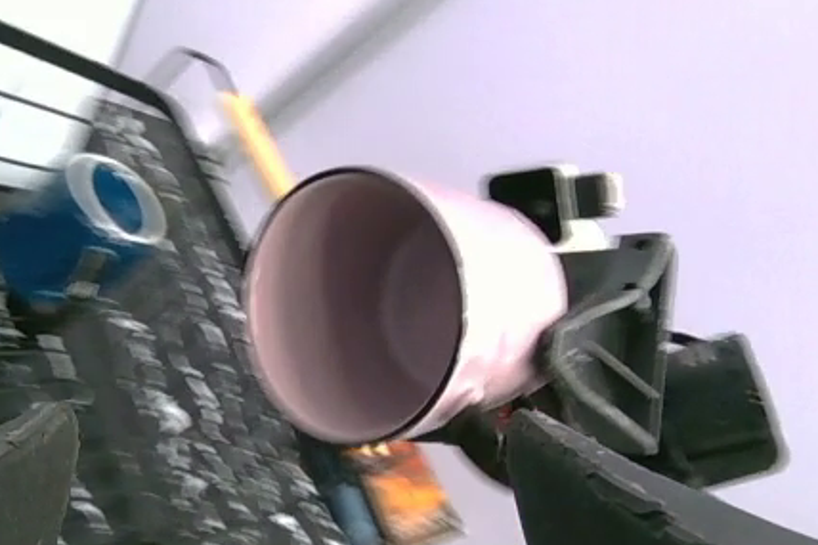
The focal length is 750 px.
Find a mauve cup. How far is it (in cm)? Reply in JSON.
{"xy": [404, 297], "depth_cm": 28.4}
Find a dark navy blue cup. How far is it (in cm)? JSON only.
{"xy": [73, 239], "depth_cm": 47.6}
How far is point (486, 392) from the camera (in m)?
0.237
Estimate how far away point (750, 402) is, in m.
0.363
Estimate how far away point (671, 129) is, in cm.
73.1
